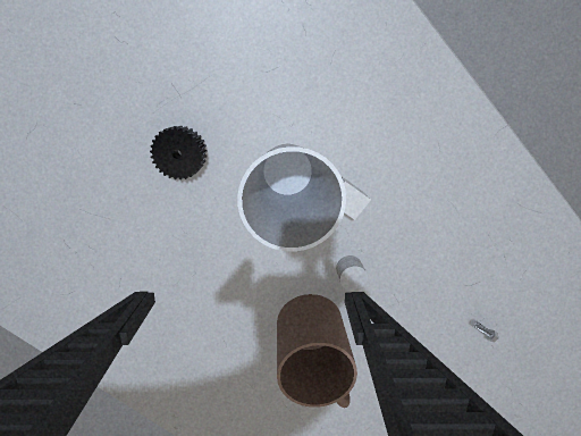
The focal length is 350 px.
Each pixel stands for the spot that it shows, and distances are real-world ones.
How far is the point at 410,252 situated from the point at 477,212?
80 mm

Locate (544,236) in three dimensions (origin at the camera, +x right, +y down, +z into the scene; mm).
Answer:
(277, 20, 382)

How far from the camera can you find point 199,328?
15.89 inches

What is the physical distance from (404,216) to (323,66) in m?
0.170

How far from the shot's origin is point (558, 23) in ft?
3.001

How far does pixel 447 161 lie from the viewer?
35.1 cm

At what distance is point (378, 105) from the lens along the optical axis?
13.01 inches

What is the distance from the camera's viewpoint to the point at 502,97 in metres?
0.970

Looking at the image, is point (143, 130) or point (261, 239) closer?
point (261, 239)

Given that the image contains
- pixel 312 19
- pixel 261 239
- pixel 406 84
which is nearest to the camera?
pixel 261 239

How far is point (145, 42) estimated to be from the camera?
306 mm

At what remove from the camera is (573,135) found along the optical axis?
1.012 metres

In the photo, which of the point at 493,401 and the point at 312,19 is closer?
the point at 312,19

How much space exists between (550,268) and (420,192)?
0.184 m

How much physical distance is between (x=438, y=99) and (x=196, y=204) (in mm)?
257

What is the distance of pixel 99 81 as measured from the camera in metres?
0.315

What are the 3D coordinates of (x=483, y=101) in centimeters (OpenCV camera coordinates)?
(18.4, -11.1, 33.3)
